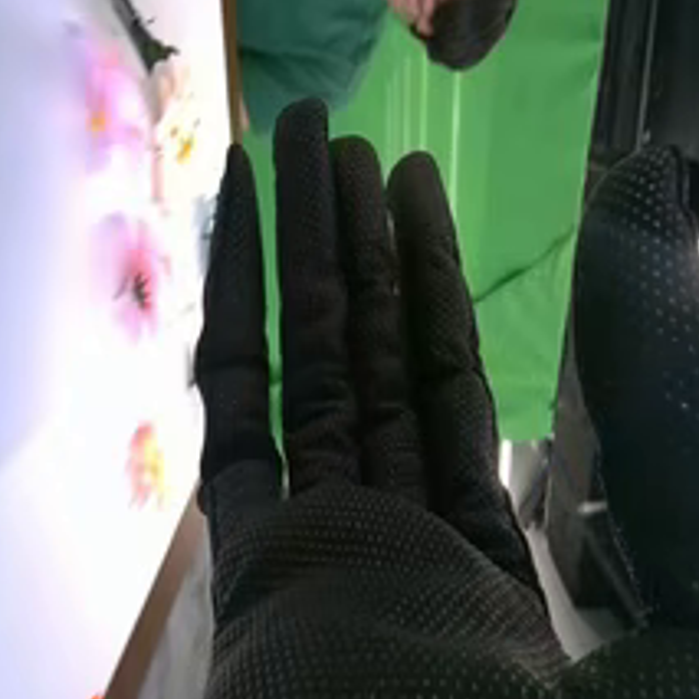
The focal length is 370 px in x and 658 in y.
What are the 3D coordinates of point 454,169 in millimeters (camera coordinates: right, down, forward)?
(374, -362, 1319)

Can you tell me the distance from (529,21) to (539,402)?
0.802 m

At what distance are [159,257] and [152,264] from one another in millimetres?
11

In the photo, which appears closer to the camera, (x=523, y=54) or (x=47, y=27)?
(x=47, y=27)

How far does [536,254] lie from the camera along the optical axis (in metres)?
1.392

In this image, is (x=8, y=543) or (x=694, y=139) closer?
(x=8, y=543)

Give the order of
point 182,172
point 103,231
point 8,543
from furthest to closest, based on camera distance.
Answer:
point 182,172 → point 103,231 → point 8,543

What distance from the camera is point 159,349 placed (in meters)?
0.291

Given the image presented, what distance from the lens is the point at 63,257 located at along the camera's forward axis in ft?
0.643

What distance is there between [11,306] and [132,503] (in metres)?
0.115

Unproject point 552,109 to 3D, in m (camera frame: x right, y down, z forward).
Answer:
(0.729, -0.483, 1.318)

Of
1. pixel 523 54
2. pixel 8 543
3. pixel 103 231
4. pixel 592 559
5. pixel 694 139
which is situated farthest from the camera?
pixel 592 559

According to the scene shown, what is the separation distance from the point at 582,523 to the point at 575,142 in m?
1.939

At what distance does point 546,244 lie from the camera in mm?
1390

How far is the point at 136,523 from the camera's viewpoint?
0.259 meters

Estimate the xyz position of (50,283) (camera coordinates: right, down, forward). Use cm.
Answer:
(-15.2, -1.9, 18.7)

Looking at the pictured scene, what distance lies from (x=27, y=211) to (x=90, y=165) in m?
0.048

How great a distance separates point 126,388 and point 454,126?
4.101 ft

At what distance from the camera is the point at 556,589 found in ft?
9.430

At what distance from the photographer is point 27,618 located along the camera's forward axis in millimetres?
173

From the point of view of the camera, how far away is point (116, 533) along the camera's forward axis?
23.8 centimetres

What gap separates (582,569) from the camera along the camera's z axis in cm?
268.7

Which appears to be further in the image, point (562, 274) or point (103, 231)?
point (562, 274)
